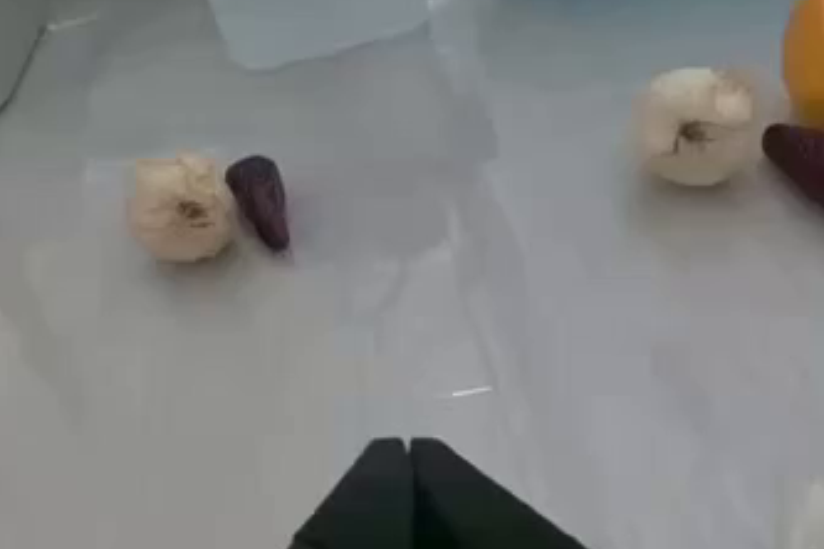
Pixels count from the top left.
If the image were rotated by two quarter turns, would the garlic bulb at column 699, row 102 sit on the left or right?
Left.
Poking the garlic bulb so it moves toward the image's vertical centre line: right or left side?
Right.
